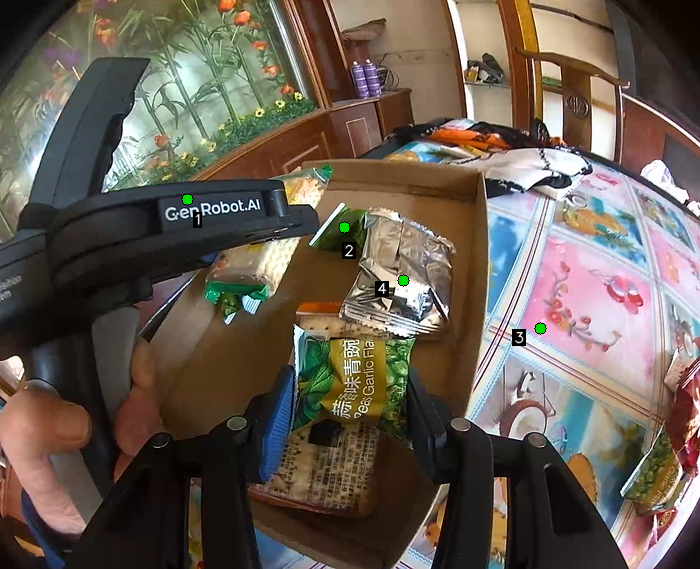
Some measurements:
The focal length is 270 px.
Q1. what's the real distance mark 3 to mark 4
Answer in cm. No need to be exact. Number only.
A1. 10

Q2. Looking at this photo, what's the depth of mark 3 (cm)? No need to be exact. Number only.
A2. 14

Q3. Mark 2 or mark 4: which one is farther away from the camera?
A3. mark 2

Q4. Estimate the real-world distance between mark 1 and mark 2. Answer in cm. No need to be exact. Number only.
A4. 15

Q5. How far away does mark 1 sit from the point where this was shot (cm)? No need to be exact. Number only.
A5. 6

